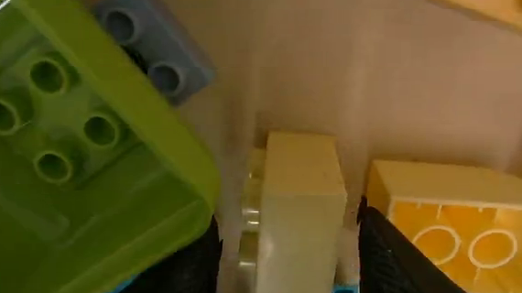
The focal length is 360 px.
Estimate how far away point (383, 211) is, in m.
0.095
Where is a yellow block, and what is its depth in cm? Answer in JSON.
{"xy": [302, 243], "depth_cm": 8.4}
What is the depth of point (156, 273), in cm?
6.3
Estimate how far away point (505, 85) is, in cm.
10.4
